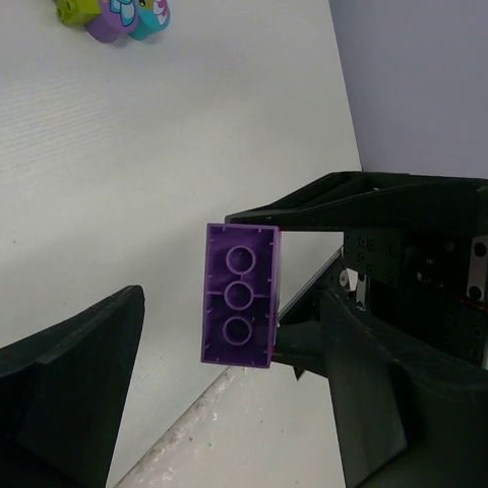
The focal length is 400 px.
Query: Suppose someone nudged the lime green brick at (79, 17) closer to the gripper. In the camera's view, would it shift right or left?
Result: right
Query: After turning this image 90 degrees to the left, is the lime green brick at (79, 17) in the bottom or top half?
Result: bottom
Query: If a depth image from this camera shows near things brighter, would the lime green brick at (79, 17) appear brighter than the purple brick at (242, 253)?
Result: no
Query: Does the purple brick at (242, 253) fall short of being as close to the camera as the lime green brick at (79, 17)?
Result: no
